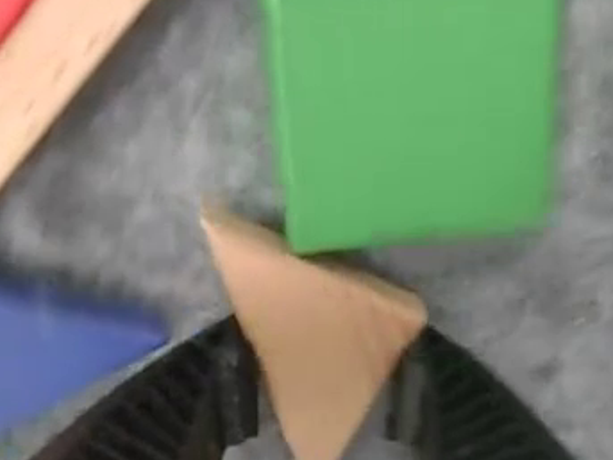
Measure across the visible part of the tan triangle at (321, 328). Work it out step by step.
True span ≈ 2.6 cm
Opposite edges: (256, 355), (410, 292)
Span in the image = sqrt((410 - 256)^2 + (355 - 292)^2) = 166 px
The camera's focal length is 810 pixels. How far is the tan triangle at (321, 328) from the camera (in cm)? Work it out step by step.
Distance from the camera = focal length * true span / span in the image = 810 * 2.6 / 166 = 12.7 cm
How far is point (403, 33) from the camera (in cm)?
10.8
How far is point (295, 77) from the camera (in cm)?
10.9
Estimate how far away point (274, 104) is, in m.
0.11
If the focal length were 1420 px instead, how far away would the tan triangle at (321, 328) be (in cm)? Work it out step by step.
Distance from the camera = focal length * true span / span in the image = 1420 * 2.6 / 166 = 22.2 cm
